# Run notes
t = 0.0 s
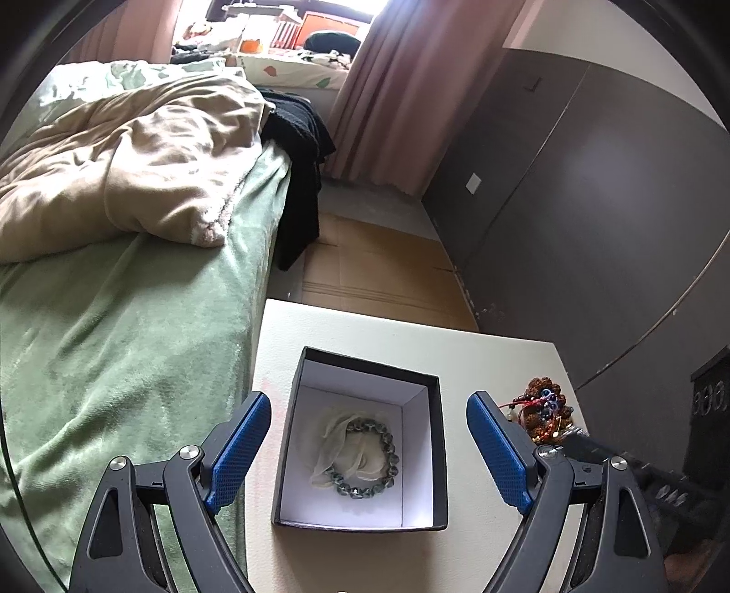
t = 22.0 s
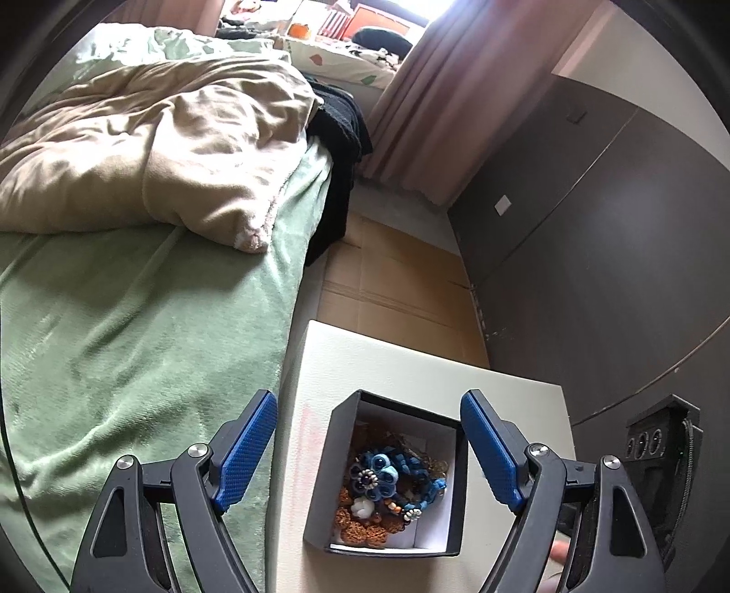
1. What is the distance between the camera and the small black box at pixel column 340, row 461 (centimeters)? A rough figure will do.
About 16 centimeters
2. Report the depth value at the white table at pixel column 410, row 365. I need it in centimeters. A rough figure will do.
About 30 centimeters
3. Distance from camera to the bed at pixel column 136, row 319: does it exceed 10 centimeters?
Yes
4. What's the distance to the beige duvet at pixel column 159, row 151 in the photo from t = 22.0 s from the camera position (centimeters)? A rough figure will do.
About 20 centimeters
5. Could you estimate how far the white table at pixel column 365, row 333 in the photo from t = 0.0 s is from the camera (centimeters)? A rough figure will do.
About 28 centimeters
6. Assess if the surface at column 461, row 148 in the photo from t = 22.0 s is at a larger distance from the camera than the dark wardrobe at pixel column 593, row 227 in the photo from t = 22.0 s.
Yes
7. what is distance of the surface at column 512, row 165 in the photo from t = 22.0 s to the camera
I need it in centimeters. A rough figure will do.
About 112 centimeters
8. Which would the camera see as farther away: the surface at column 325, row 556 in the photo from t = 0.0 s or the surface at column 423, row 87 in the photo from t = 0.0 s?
The surface at column 423, row 87 in the photo from t = 0.0 s
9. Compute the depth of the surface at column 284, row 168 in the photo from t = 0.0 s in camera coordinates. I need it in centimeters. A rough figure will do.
About 51 centimeters
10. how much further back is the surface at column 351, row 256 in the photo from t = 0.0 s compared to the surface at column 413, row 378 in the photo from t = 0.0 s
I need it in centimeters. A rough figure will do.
About 87 centimeters
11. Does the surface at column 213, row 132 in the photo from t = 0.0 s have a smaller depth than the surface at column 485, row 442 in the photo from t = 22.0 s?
No
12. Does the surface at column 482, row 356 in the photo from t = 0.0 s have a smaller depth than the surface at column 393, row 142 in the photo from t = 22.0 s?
Yes
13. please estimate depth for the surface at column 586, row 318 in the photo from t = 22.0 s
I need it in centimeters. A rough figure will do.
About 67 centimeters
